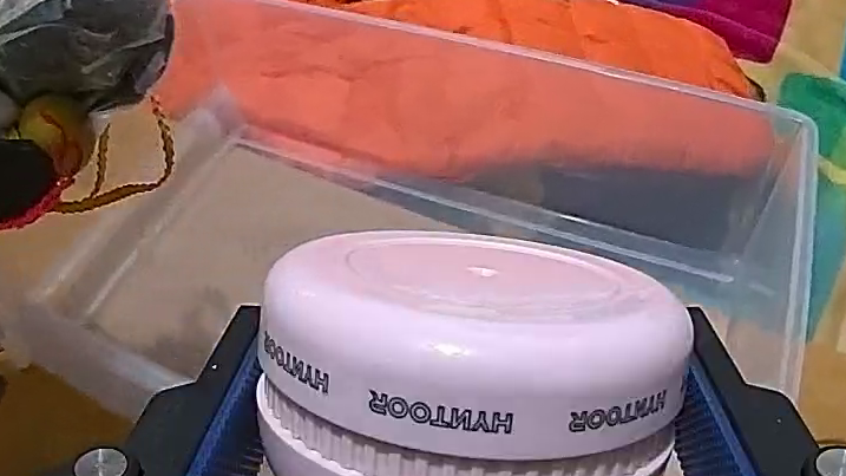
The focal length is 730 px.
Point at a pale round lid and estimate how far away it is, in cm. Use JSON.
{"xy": [427, 340], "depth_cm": 7.5}
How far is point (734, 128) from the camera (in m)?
0.241
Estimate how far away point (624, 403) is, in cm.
7.8
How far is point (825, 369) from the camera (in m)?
0.234
